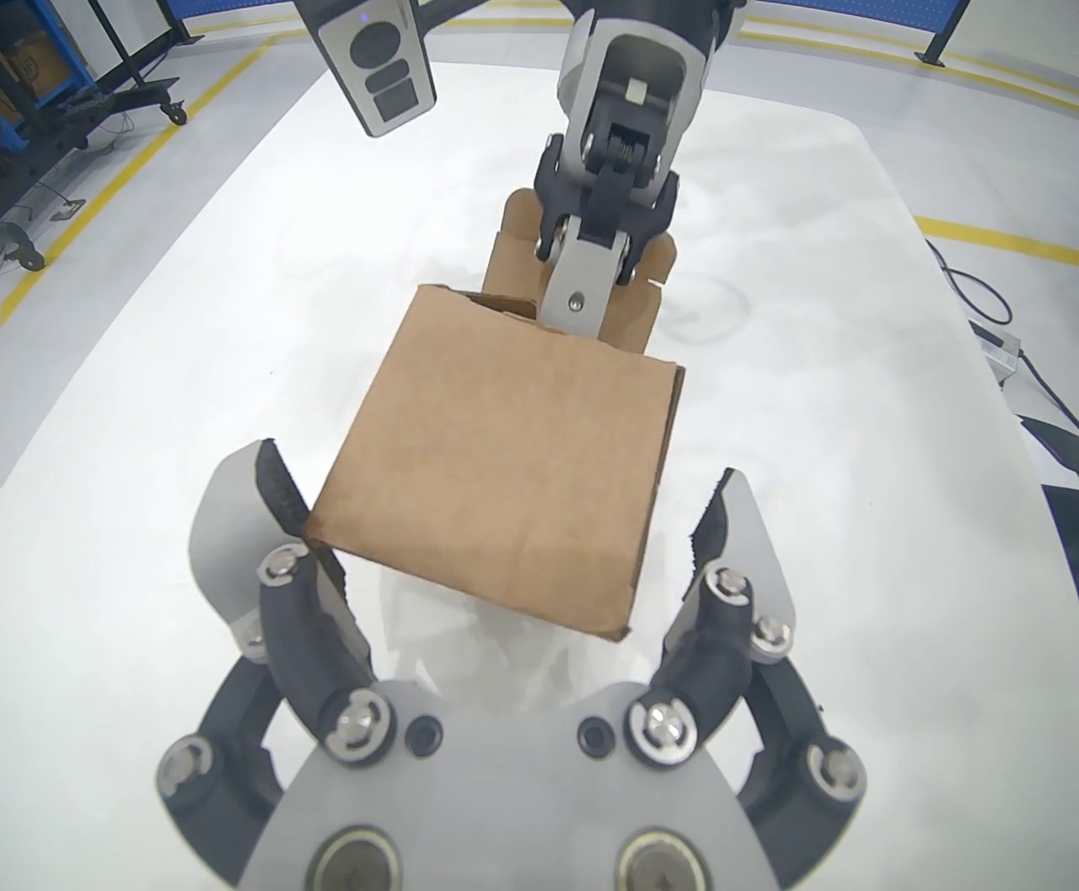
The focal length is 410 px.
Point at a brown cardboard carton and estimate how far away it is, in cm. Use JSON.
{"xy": [500, 462], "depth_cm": 11.7}
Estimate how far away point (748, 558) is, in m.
0.092
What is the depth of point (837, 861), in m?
0.135
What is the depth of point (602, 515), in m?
0.114
